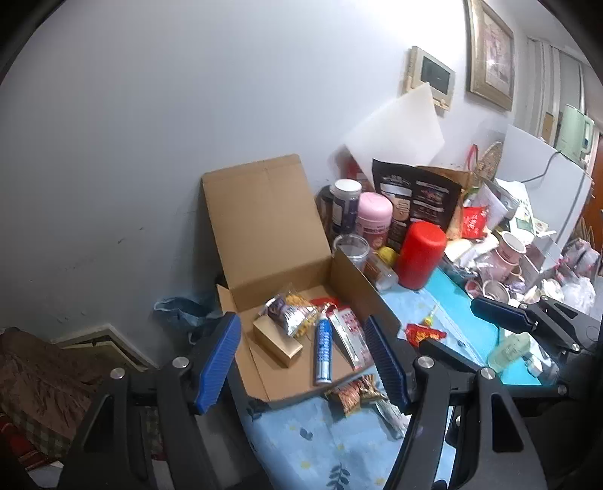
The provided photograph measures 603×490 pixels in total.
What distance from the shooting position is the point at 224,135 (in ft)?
1.355

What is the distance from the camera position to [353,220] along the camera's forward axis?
0.507 m

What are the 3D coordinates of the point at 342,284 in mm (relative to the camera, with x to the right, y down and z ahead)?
(91, 64, 495)

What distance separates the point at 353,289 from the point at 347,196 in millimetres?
189

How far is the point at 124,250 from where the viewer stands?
0.460 metres

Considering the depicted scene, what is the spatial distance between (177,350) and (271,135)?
0.836 m

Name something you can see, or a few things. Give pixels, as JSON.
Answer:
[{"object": "small red packet", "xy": [424, 334]}]

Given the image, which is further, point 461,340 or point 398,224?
point 398,224

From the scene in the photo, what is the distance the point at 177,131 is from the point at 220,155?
10.9cm

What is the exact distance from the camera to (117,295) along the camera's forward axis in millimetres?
517

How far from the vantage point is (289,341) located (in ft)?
1.309

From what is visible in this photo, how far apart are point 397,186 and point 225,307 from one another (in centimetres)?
48.4

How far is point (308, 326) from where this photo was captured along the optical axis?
1.454ft

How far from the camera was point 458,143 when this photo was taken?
0.688m

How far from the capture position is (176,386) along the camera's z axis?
61mm

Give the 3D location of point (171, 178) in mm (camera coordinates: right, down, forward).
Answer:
(-275, -163, 419)

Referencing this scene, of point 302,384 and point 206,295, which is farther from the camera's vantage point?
point 206,295

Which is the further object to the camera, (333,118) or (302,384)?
(333,118)
